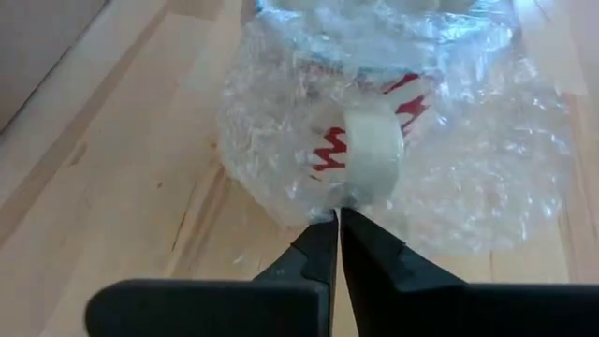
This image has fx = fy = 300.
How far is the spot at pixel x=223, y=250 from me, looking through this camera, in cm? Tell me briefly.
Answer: The z-distance from the camera to the spot at pixel x=223, y=250 is 16.4 cm.
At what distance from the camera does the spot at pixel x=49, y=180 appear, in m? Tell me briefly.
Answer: The distance from the camera to the spot at pixel x=49, y=180 is 0.172 m.
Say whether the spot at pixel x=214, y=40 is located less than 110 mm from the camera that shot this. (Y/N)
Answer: N
